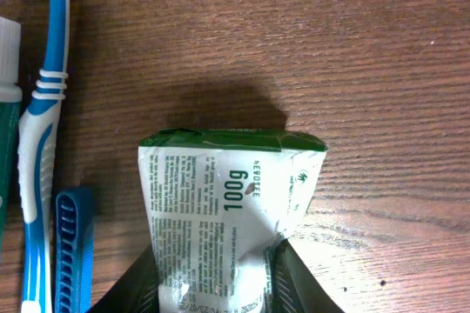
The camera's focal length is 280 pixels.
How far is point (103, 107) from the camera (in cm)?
10.0
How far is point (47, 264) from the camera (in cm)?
10.3
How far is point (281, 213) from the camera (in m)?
0.08
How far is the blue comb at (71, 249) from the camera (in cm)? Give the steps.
Actual size: about 1.2 cm
Endpoints: (57, 249), (93, 250)
Apparent size = sqrt((93 - 57)^2 + (250 - 249)^2) = 36 px
Depth = focal length * actual size / apparent size = 280 * 1.2 / 36 = 9.3 cm
